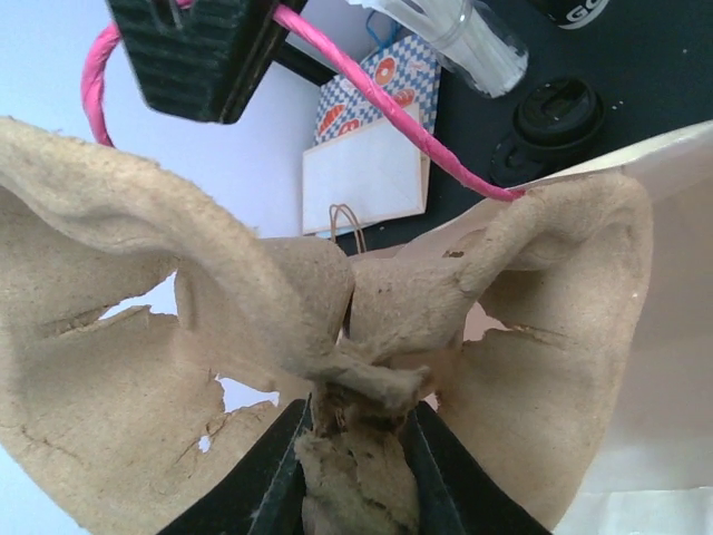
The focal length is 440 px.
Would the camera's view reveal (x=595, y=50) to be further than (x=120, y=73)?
No

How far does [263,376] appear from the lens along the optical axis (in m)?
0.128

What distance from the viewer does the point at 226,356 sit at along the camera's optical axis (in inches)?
5.19

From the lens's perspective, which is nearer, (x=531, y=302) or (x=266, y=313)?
(x=266, y=313)

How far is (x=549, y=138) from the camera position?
1.379ft

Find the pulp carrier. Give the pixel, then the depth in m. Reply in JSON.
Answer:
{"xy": [135, 333], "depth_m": 0.123}

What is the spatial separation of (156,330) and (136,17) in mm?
83

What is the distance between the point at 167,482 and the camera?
0.119 m

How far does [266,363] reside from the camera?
12.7 centimetres

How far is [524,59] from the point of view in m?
0.507

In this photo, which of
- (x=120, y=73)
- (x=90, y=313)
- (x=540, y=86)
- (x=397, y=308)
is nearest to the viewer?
(x=397, y=308)

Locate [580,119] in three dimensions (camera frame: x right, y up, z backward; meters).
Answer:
(0.209, 0.141, -0.406)

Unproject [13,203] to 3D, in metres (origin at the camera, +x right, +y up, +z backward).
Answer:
(-0.071, 0.014, -0.089)

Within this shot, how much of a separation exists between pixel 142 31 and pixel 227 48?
16 mm

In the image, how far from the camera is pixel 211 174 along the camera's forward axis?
26.91 inches

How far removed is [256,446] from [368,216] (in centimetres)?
58.7

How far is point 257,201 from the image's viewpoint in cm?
73.3

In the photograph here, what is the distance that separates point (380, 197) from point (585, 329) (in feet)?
1.705
